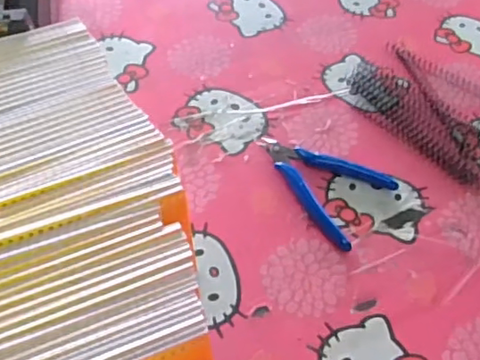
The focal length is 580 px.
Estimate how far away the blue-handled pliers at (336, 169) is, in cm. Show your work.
Edge pixels: (264, 142), (398, 188)
True size parallel to the image plane ≈ 12.5 cm
Size in pixels = sqrt((398 - 264)^2 + (188 - 142)^2) = 142 px
Depth = focal length * true size / size in pixels = 580 * 12.5 / 142 = 51.1 cm
